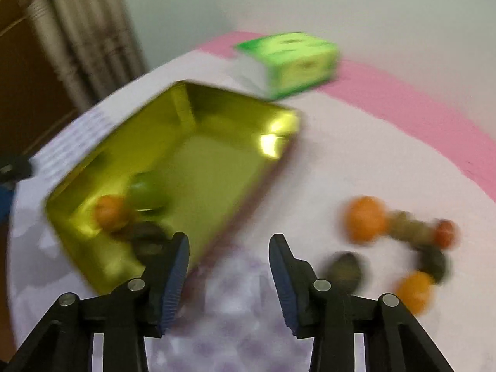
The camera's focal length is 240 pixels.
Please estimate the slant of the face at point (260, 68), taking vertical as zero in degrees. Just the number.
1
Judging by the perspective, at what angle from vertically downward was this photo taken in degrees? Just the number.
35
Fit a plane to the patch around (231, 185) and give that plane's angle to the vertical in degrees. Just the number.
89
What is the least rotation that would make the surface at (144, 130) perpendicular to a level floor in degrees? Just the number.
2
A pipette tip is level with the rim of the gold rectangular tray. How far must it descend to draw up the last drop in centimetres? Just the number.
5
